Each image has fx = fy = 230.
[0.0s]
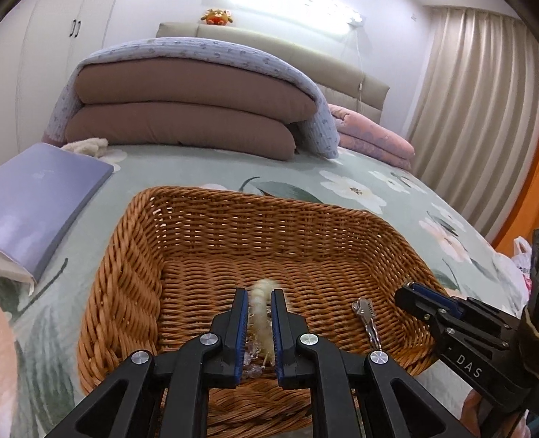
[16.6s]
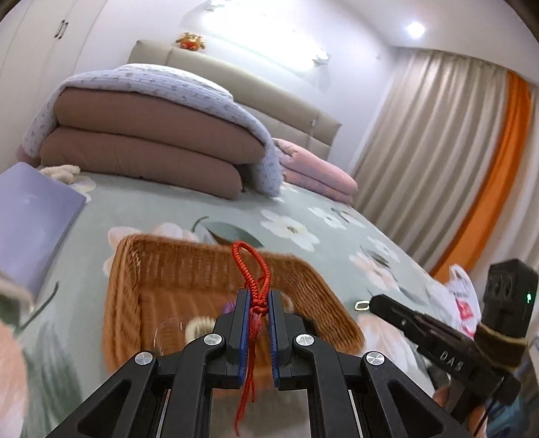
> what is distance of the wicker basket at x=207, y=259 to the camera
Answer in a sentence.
From the lens, the wicker basket at x=207, y=259 is about 28.3 cm away.
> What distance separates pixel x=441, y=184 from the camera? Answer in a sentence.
Pixel x=441, y=184 lies at roughly 143.7 cm from the camera.
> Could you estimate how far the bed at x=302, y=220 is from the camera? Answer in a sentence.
The estimated depth of the bed at x=302, y=220 from the camera is 78.8 cm.
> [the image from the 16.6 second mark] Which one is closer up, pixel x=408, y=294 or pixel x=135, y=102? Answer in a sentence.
Between pixel x=408, y=294 and pixel x=135, y=102, the one closer to the camera is pixel x=135, y=102.
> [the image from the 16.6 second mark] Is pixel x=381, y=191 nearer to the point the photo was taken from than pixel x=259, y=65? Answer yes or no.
no
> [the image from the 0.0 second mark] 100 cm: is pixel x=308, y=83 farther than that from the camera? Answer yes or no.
no
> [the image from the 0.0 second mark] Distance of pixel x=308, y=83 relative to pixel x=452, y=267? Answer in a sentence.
In the real scene, pixel x=452, y=267 and pixel x=308, y=83 are separated by 56.6 cm, point to point.
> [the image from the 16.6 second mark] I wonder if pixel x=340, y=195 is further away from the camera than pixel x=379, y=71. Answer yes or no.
no
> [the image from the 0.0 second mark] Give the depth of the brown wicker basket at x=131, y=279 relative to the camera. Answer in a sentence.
The brown wicker basket at x=131, y=279 appears at a camera distance of 11.7 cm.
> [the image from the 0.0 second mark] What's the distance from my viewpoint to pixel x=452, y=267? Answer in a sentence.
In camera coordinates, pixel x=452, y=267 has a depth of 36.1 cm.
